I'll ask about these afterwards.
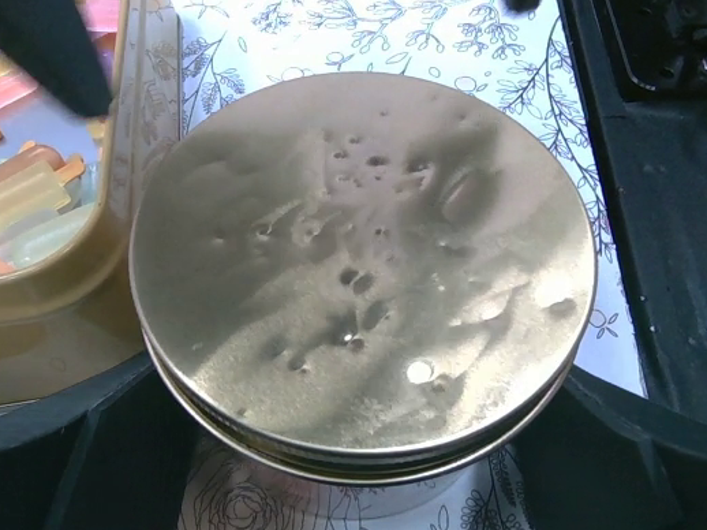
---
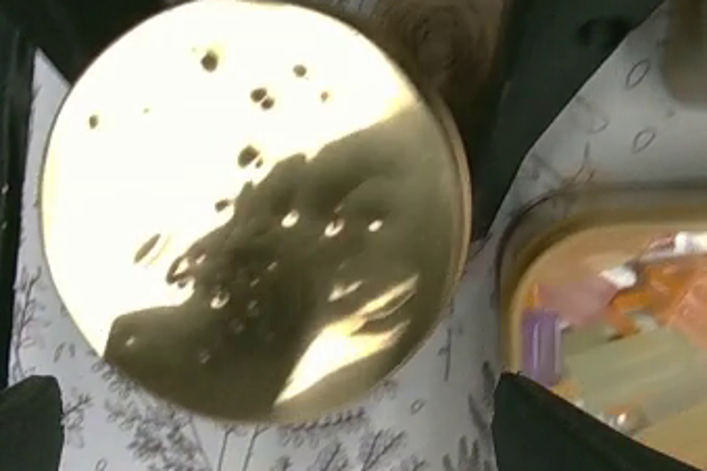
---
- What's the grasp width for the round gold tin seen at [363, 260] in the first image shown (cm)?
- approx. 7.7 cm
